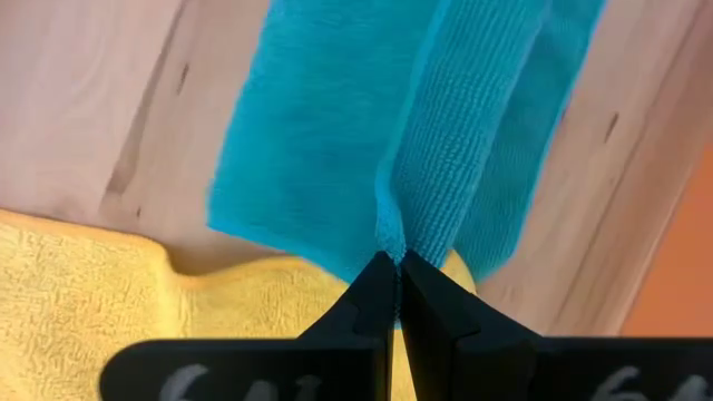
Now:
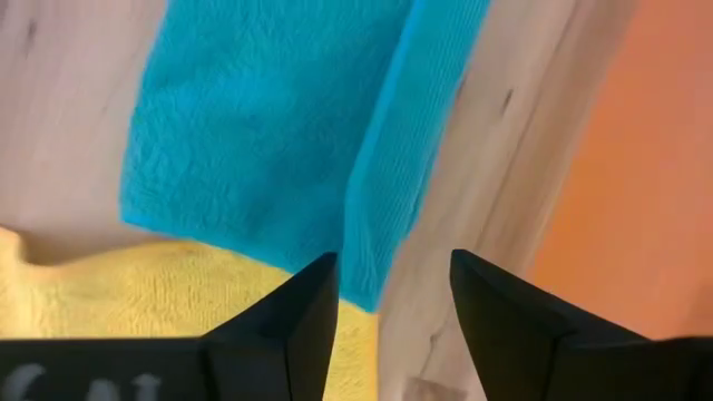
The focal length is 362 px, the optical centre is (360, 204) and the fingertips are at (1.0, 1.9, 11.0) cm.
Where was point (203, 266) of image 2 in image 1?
[310, 282]
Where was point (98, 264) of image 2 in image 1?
[228, 276]
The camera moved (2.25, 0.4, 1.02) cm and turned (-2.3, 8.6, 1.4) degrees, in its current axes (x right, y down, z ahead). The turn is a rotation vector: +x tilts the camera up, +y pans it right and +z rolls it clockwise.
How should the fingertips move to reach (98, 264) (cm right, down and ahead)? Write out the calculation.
Same point in image 1: (228, 276)
Lens distortion: small
With the camera's turn undone = (228, 276) rotated by (2.3, -8.6, -1.4) degrees = (165, 270)
Shift in x = 165 - 98 = 67 px
Pixels from centre = 165 - 360 = -195 px
Depth = (focal length * move right - pixels from centre * move ahead) / shift = (362 * 2.25 - (-195) * 1.02) / 67 = (814.5 - (-198.9)) / 67 = 1013.4 / 67 = 15.1 cm
Right of the camera: about -11.1 cm
Down from the camera: about 2.5 cm
Offset = (right, down, depth) - fingertips = (-11.1, 2.5, 15.1) - (1.0, 1.9, 11.0) = (-12.1, 0.6, 4.1) cm
Would closing now pinch that exact spot? no
